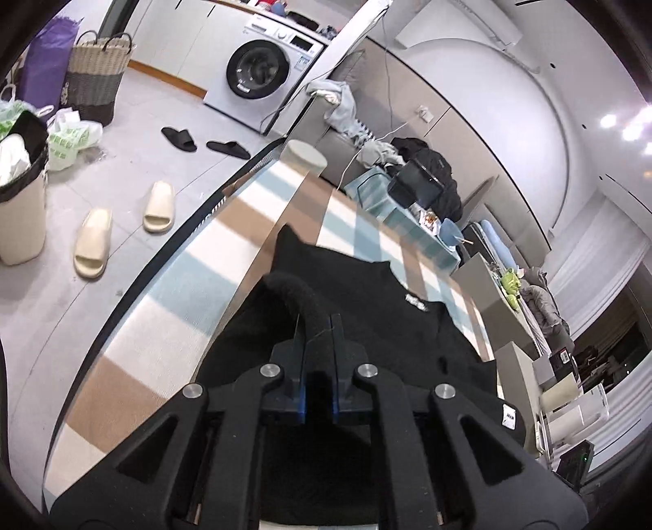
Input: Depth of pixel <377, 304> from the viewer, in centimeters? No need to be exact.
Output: 35 centimeters, roughly.
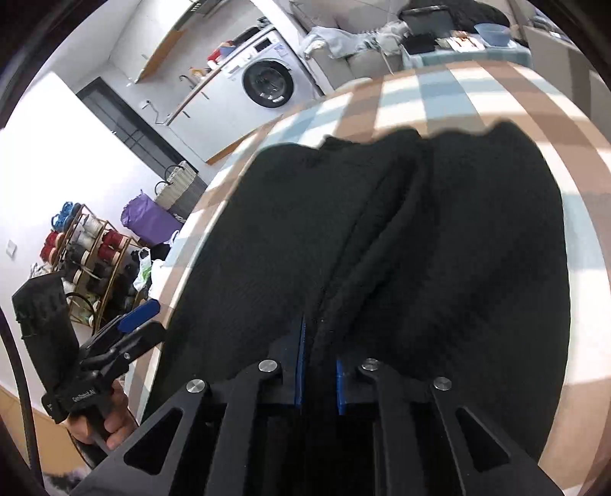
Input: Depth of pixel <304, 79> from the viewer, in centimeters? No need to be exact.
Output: 156 centimeters, roughly.
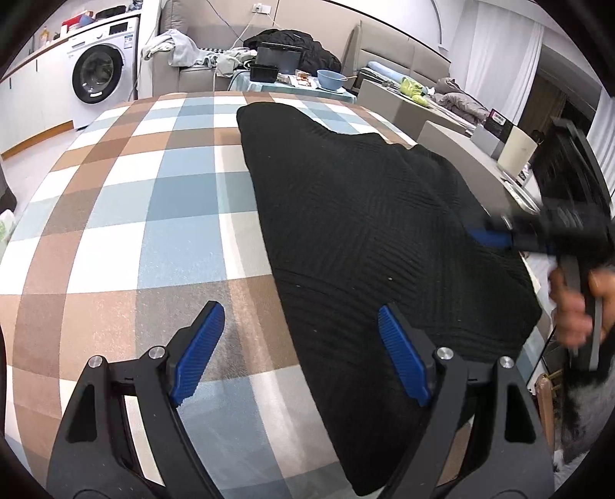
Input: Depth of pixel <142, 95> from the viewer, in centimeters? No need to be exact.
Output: 134 centimeters, roughly.
